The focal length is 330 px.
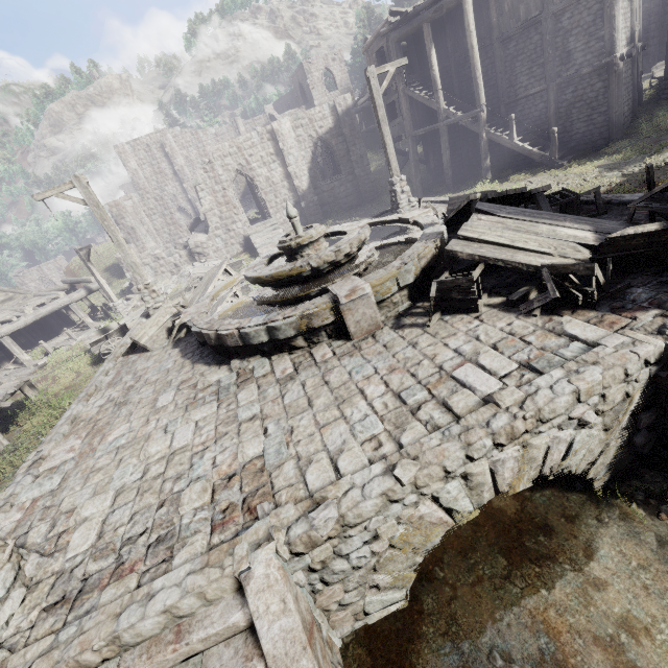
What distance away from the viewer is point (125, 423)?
18.9 feet

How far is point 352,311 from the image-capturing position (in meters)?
5.30

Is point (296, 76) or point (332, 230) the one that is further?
point (296, 76)

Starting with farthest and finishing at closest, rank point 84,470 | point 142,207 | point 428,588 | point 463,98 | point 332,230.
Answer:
point 142,207, point 463,98, point 332,230, point 84,470, point 428,588

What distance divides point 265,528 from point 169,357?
19.8ft

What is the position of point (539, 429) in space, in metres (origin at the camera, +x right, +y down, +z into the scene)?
(1.91, 0.89, 3.12)

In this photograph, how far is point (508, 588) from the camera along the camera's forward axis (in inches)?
130

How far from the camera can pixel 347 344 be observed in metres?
5.45

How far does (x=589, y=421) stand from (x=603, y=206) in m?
5.77

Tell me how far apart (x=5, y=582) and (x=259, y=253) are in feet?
72.4

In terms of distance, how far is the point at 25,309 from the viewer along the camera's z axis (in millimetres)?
18312

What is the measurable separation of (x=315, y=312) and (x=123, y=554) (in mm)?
3667

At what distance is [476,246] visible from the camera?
16.9ft

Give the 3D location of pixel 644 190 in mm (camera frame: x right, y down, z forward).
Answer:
(9929, -4589, 10680)

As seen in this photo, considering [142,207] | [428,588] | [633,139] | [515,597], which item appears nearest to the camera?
[515,597]

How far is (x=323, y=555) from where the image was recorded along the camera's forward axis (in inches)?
112

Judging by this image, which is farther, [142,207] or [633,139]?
[142,207]

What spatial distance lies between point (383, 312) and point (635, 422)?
346 cm

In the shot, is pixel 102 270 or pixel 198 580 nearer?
pixel 198 580

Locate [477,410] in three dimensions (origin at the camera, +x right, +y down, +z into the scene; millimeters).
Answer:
(1387, 742, 3229)

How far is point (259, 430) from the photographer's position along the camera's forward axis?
430 cm

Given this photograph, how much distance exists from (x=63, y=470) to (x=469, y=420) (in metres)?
5.83

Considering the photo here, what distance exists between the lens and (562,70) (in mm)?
16344
